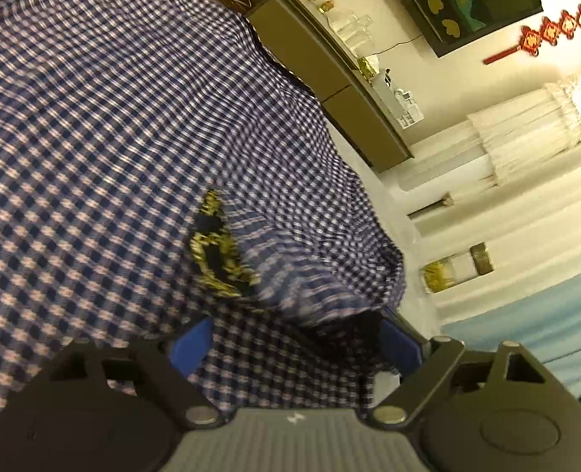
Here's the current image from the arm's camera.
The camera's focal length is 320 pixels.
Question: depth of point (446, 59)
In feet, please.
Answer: 4.8 ft

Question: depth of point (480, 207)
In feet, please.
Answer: 5.3 ft

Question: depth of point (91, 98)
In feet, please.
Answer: 0.5 ft

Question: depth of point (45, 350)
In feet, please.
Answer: 0.3 ft

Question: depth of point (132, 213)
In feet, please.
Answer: 0.5 ft

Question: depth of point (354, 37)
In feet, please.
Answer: 4.4 ft

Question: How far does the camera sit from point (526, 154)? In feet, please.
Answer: 4.5 ft

